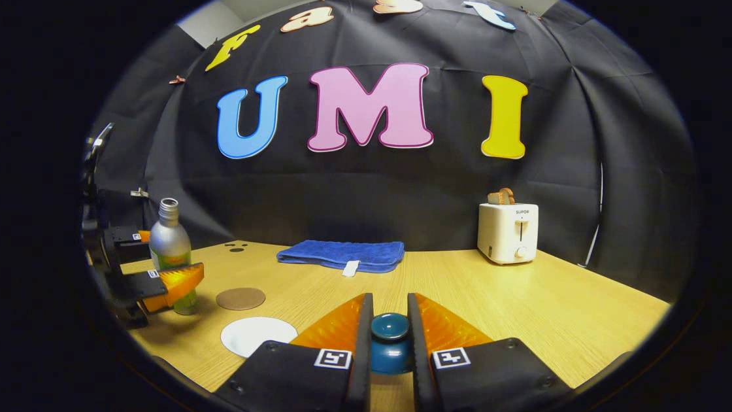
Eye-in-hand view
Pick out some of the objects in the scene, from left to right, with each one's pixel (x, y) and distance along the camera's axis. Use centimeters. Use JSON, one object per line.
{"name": "blue letter", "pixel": [233, 145], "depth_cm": 56.2}
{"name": "brown round coaster", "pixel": [238, 298], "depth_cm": 27.4}
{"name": "blue towel", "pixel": [373, 257], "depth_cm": 53.5}
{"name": "pink letter", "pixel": [398, 90], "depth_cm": 53.0}
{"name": "yellow letter", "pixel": [503, 140], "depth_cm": 54.5}
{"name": "white toaster", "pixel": [508, 233], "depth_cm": 44.2}

